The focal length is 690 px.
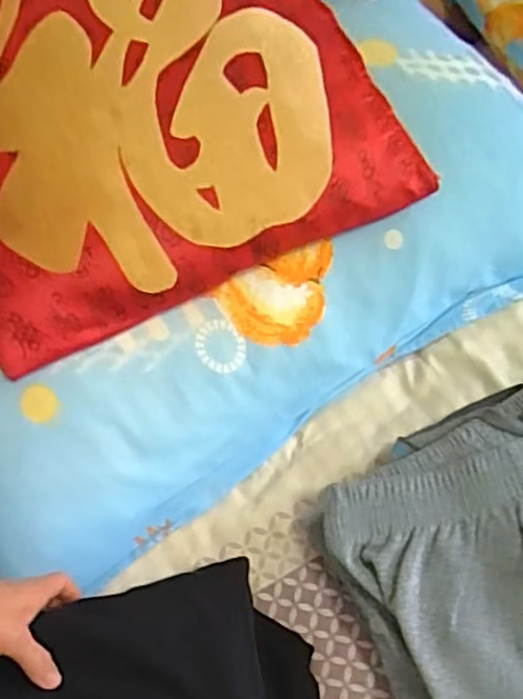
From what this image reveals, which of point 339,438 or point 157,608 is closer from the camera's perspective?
point 157,608

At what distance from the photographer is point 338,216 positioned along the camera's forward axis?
25.38 inches

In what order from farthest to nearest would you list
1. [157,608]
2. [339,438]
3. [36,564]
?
1. [339,438]
2. [36,564]
3. [157,608]

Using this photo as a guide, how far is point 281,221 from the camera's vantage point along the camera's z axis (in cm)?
62.1

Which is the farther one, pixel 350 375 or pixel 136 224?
pixel 350 375

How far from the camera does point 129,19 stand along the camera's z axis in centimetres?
64.1

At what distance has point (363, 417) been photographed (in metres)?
0.65

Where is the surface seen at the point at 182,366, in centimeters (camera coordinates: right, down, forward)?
(-6.8, 1.9, 62.0)

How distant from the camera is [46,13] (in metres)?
0.65

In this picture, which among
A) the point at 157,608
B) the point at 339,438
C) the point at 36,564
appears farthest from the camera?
the point at 339,438

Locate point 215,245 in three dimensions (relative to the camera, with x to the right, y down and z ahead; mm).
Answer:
(-36, -81, 608)

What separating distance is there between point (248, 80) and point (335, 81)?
75mm

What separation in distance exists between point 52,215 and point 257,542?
12.03 inches

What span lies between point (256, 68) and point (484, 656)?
514 mm

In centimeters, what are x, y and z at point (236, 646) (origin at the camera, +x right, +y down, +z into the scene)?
(-1.9, 21.9, 48.0)

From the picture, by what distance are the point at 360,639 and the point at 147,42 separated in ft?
1.71

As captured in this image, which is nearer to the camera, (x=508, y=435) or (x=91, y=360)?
(x=508, y=435)

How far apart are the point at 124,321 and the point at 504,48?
556mm

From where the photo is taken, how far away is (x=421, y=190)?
2.194ft

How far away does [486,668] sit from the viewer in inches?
16.78

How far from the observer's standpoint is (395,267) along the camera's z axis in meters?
0.68

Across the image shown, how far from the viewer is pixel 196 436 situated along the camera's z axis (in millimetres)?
614

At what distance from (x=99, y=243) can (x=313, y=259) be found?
19.0 cm
